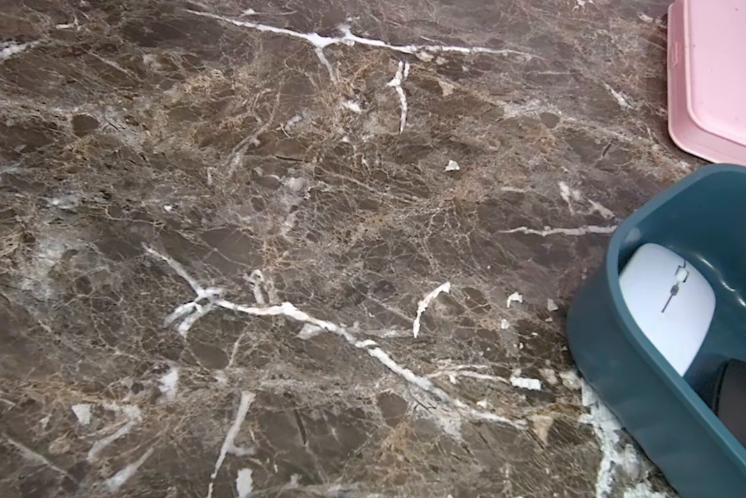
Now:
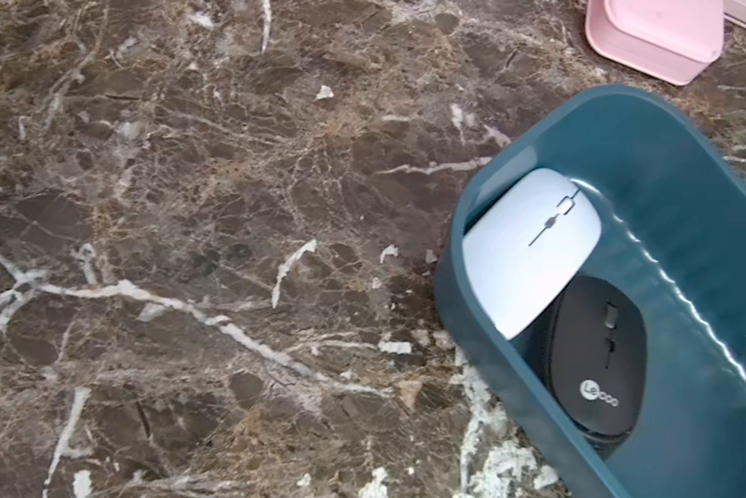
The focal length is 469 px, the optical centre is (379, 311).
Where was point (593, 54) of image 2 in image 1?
[677, 150]
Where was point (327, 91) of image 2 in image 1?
[454, 165]
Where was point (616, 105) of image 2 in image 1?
[731, 181]
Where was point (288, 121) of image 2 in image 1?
[423, 185]
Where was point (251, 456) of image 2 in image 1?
[398, 472]
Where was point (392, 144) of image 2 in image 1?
[511, 209]
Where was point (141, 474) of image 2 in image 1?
[297, 478]
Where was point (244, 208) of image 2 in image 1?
[387, 252]
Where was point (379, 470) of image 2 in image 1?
out of view
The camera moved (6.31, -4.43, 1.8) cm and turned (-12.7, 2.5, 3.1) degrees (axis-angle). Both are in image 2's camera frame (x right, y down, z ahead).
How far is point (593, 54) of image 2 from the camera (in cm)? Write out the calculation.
Same point in image 1: (677, 150)
Lens distortion: small, but non-square pixels can throw off triangulation
Depth ≈ 33.2 cm
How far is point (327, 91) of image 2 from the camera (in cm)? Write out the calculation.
Same point in image 1: (454, 165)
Lens distortion: small, but non-square pixels can throw off triangulation
Depth ≈ 28.3 cm
